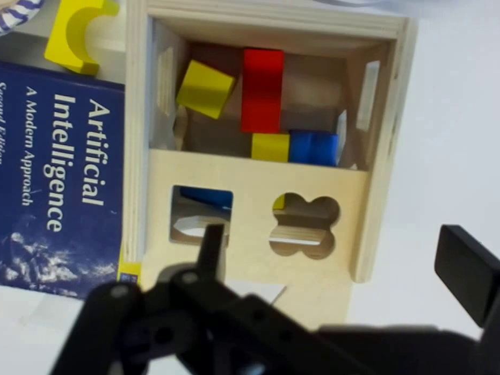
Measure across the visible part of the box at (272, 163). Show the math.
Physical size ~ 14.1 cm
Edges: (125, 147), (389, 176)
Size in the image = sqrt((389 - 125)**2 + (176 - 147)**2) = 266 px
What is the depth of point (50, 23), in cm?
31.7
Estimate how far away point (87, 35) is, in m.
0.321
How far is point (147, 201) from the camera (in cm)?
22.2
